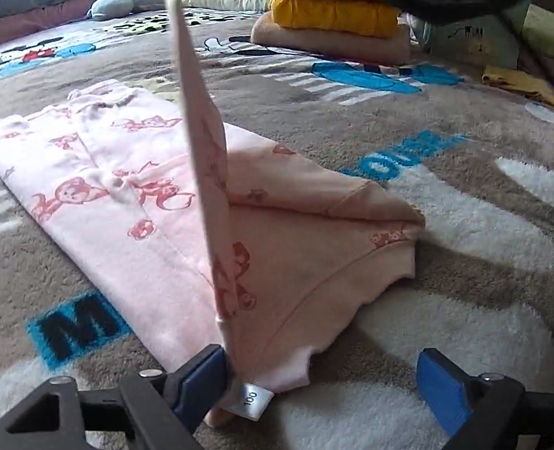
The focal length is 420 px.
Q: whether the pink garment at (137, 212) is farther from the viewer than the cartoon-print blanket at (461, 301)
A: yes
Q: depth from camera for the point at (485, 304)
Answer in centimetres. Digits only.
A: 18.2
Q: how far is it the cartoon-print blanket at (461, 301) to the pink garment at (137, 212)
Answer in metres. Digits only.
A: 0.173
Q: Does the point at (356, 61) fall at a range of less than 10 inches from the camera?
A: no
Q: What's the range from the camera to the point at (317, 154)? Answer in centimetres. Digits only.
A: 29.3
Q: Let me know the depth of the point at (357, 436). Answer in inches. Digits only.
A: 5.1
